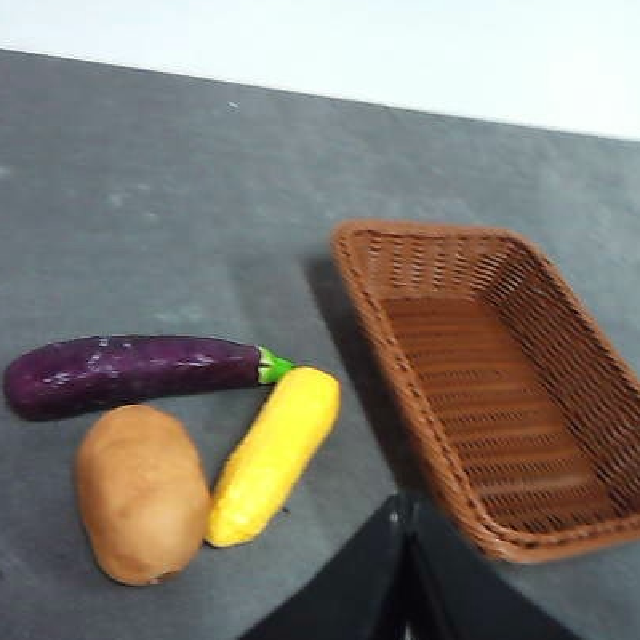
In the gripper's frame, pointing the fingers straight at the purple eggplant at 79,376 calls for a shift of 6.9 in to the left and 2.7 in down.
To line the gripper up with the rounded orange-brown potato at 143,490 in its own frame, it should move 4.7 in to the left and 3.8 in down.
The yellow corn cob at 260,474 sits 10.6 in from the gripper's fingertips.
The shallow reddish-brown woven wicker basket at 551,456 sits 15.7 in from the gripper's fingertips.
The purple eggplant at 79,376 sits 12.4 in from the gripper's fingertips.
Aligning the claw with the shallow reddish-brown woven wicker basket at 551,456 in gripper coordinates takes 4.1 in to the right and 6.6 in down.
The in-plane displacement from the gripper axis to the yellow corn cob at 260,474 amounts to 3.1 in to the left and 4.6 in down.
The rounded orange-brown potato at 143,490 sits 9.3 in from the gripper's fingertips.
